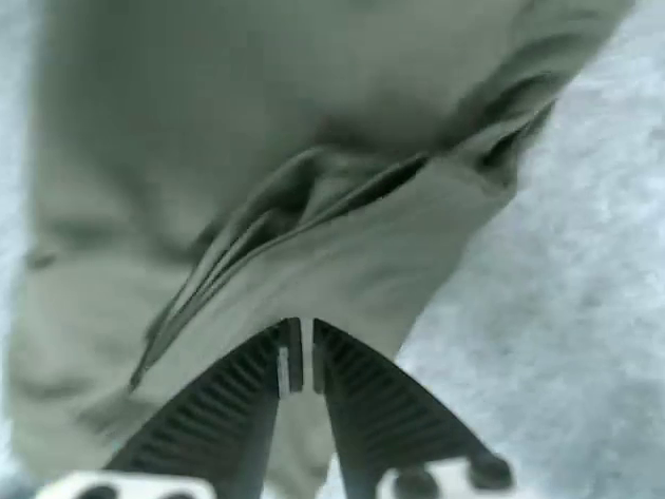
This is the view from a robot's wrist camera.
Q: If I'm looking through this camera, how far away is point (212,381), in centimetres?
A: Seen from the camera, point (212,381) lies at a depth of 10.4 centimeters.
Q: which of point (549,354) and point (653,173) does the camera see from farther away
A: Of point (549,354) and point (653,173), the camera is farther from point (549,354).
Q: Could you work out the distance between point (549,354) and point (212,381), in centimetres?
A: The segment joining point (549,354) and point (212,381) has a length of 14.1 centimeters.
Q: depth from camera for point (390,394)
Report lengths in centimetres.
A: Relative to the camera, point (390,394) sits at a depth of 10.0 centimeters.
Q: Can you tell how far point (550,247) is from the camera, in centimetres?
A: In this image, the depth of point (550,247) is roughly 16.1 centimeters.
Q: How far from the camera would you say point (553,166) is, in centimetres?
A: From where the picture was taken, point (553,166) is about 14.3 centimeters away.
